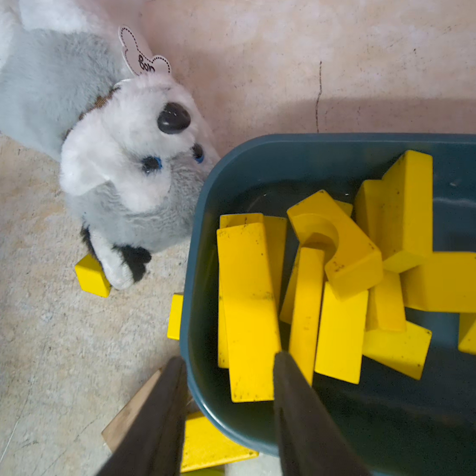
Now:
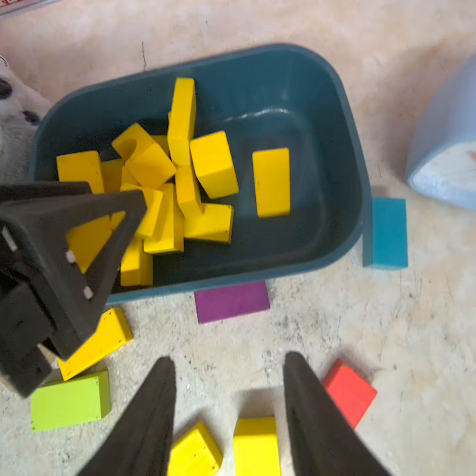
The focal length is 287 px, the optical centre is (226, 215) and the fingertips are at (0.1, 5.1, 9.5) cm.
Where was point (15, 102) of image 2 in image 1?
[189, 137]
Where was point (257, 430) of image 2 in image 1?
out of view
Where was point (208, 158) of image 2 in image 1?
[449, 288]
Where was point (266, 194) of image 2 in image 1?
out of view
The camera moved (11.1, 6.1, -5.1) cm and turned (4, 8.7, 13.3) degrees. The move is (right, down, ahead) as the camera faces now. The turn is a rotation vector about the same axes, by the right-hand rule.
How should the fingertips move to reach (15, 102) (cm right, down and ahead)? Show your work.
Match in image 1: (189, 137)
Lens distortion: small
Corrected for the turn = (189, 137) rotated by (-4, -8.7, -13.3) degrees = (130, 171)
Disparity in x = 130 - 15 = 115 px
Pixels from centre = 130 - 226 = -96 px
Depth = (focal length × move right - pixels from centre × move ahead) / disparity = (287 × 11.1 - (-96) × (-5.1)) / 115 = (3185.7 - 489.6) / 115 = 2696.1 / 115 = 23.4 cm
Right of the camera ≈ -17.3 cm
Down from the camera ≈ -8.7 cm
From the fingertips = (right, down, depth) - fingertips = (-17.3, -8.7, 23.4) - (0.1, 5.1, 9.5) = (-17.4, -13.8, 13.9) cm
Would closing now pinch that exact spot? no
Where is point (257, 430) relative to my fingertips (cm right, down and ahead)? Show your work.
Match in image 1: out of view, so can't triangulate
Depth ≈ 20.2 cm
Right of the camera ≈ 2.2 cm
Down from the camera ≈ 14.1 cm
From the fingertips = (right, down, depth) - fingertips = (2.2, 14.1, 20.2) - (0.1, 5.1, 9.5) = (2.1, 9.0, 10.7) cm
Would closing now pinch that exact spot? no
